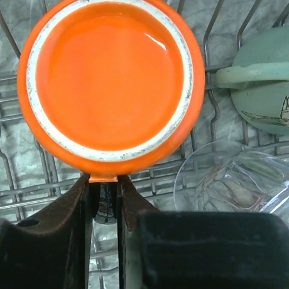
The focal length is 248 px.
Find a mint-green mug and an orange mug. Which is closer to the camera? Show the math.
Mint-green mug: at (272, 88), depth ≈ 16.5 cm
Orange mug: at (110, 84), depth ≈ 10.9 cm
Comparison: 10.9 < 16.5
Closer to the camera: orange mug
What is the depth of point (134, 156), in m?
0.109
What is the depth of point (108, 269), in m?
0.225
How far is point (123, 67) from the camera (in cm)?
10.9
